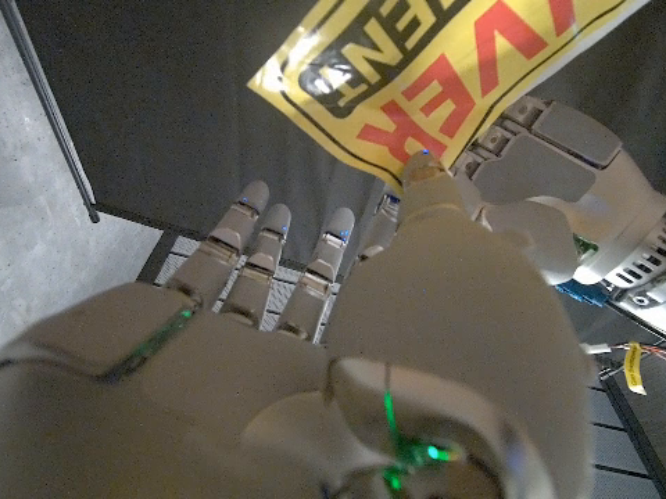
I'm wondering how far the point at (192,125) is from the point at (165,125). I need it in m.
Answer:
Around 0.058 metres.
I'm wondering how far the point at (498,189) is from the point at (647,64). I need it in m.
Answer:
Around 0.478 metres.
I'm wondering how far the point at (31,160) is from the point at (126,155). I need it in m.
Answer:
Around 0.252 metres.
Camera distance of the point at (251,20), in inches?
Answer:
Around 18.8 inches.
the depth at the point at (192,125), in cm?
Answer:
Around 60.1 centimetres.
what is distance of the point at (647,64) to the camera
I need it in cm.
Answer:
Around 47.8 centimetres.
